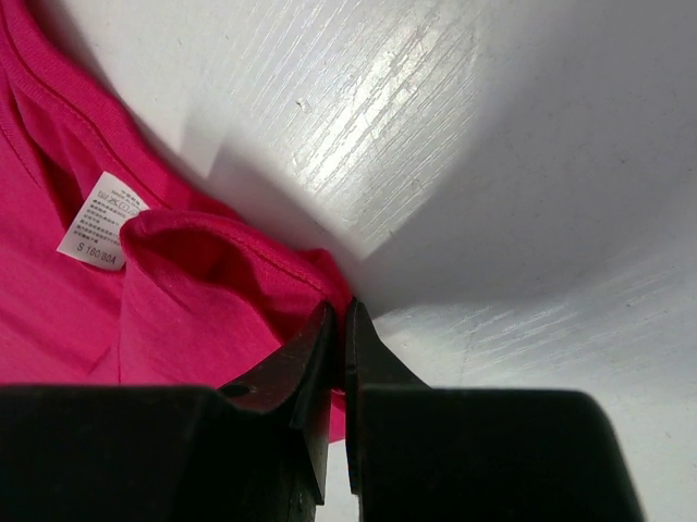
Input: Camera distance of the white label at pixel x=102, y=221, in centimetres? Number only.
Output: 16.9
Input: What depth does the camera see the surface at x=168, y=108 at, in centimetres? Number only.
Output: 13.1
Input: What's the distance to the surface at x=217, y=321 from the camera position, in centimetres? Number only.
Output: 15.3
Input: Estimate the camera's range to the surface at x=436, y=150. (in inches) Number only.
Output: 4.1
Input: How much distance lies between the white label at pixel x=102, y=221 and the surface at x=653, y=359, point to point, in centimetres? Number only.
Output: 19.4
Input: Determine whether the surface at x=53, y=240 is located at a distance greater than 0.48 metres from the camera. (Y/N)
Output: N
